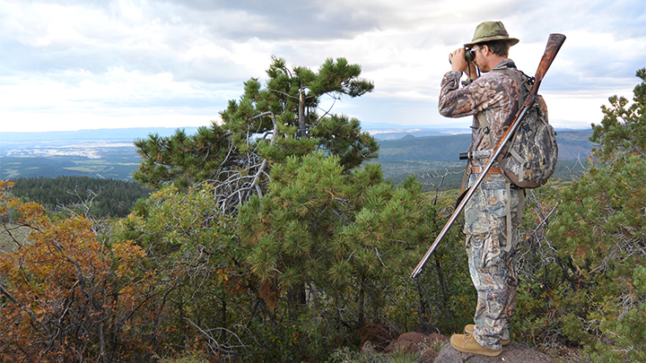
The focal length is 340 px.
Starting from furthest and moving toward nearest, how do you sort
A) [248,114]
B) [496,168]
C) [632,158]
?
[248,114]
[632,158]
[496,168]

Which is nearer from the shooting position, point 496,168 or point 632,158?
point 496,168

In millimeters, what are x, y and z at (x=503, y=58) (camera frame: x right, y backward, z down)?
(1547, -2895, -1052)

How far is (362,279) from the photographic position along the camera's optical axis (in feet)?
18.1

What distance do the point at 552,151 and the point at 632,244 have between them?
8.30 feet

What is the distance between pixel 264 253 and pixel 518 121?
2.99 m

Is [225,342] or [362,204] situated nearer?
[362,204]

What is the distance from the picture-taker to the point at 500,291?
9.39 feet

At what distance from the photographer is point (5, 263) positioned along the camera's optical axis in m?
3.93

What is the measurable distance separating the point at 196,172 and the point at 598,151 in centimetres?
1181

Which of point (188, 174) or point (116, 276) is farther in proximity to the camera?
point (188, 174)

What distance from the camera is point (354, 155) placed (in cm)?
886

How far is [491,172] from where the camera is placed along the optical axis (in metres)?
2.87

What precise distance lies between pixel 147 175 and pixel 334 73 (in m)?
4.98

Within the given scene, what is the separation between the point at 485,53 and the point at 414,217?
6.29 ft

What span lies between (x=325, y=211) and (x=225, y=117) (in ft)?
17.1

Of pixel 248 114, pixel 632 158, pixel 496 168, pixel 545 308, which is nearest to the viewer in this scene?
pixel 496 168

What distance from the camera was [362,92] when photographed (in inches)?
334

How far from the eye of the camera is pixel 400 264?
4266mm

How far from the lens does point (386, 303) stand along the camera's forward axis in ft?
21.4

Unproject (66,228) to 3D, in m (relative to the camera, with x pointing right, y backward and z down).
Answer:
(-3.25, -4.29, 0.59)

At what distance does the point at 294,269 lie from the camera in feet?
14.6

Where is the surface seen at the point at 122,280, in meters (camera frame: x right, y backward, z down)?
(-2.93, -4.95, 1.46)
